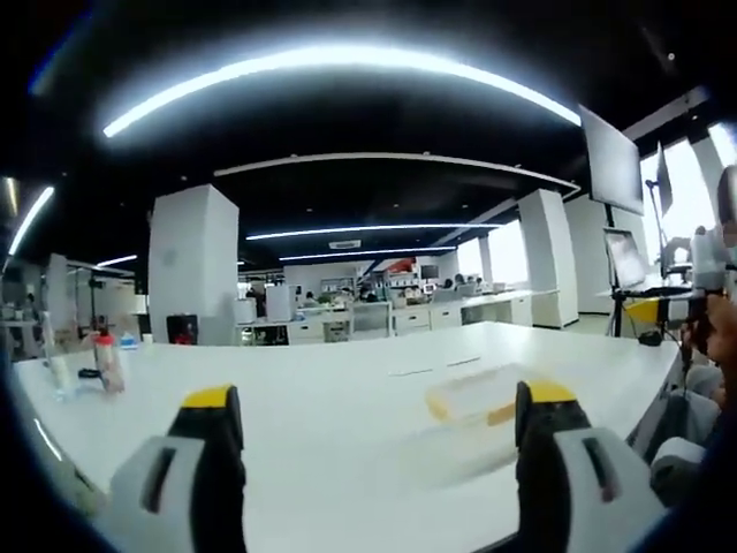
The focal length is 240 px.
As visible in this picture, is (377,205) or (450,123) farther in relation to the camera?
(377,205)

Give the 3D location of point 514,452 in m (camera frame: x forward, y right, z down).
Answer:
(0.232, 0.195, 0.246)

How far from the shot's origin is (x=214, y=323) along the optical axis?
1559 mm

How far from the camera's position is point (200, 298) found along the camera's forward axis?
7.704 feet

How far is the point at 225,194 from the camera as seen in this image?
3.142 metres

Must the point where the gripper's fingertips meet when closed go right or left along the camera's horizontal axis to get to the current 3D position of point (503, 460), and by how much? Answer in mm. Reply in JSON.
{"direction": "right", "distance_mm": 176}

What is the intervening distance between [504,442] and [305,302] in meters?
5.710

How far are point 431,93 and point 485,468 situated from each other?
8.926 feet

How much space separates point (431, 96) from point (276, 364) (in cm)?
262.3

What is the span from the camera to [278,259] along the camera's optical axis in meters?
5.654

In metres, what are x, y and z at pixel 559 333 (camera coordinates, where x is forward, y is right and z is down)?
(0.760, 0.747, 0.231)

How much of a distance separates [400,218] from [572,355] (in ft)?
16.673

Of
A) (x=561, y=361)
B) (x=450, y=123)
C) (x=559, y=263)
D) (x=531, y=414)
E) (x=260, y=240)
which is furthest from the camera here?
(x=260, y=240)

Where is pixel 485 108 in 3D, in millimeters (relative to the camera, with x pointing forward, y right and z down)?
(2075, 1257, -1898)

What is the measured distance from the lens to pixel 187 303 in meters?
2.305

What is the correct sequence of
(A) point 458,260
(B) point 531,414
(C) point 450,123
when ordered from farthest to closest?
(A) point 458,260
(C) point 450,123
(B) point 531,414

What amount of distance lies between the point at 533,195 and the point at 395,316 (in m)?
3.832

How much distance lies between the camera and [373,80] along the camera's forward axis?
1.709 meters

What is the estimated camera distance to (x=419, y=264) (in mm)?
6088

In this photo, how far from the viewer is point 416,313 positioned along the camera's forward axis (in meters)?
2.708

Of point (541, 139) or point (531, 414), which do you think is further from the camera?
point (541, 139)

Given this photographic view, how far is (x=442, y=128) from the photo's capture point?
2479 millimetres

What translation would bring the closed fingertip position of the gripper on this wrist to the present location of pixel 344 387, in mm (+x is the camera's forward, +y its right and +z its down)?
(491, -78, 253)

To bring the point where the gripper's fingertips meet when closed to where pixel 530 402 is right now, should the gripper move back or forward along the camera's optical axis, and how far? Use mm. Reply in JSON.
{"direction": "back", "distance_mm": 50}

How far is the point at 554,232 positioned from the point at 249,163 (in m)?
5.215

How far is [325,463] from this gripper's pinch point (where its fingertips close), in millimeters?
279
